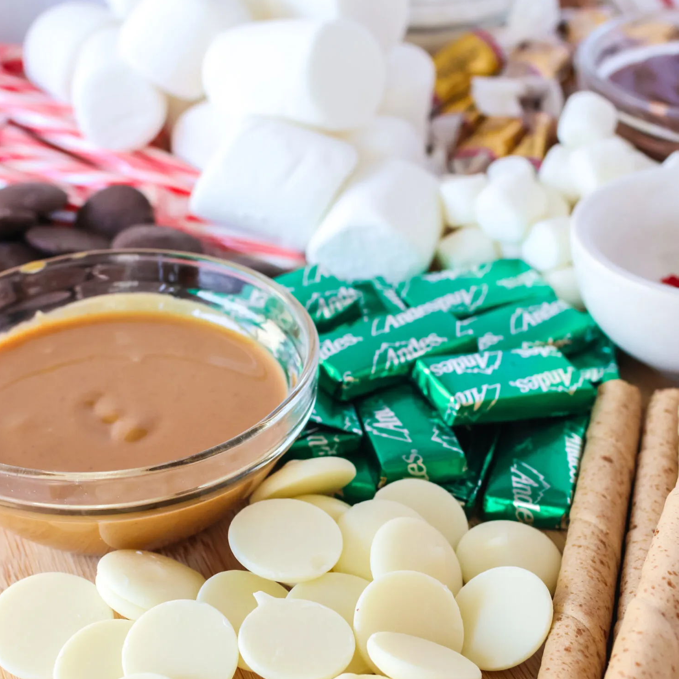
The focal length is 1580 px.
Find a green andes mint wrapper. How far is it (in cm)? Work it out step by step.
Pixel: (504, 386)
Opposite edges: (417, 384), (593, 386)
Span in pixels = sqrt((593 - 417)**2 + (386 - 384)**2) = 176 px
Real span ~ 3.8 cm
Distance from the camera = focal length * real span / span in pixels = 1580 * 3.8 / 176 = 34.1 cm
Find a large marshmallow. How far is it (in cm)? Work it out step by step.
Pixel: (297, 71)
Opposite edges: (203, 66), (384, 78)
Span in pixels = sqrt((384 - 203)**2 + (78 - 66)**2) = 181 px
Real span ~ 4.7 cm
Distance from the camera = focal length * real span / span in pixels = 1580 * 4.7 / 181 = 41.0 cm
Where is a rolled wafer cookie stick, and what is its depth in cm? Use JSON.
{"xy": [573, 637], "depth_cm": 28.7}
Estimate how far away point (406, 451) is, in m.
0.329
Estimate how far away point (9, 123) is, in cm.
45.6
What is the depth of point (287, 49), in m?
0.402
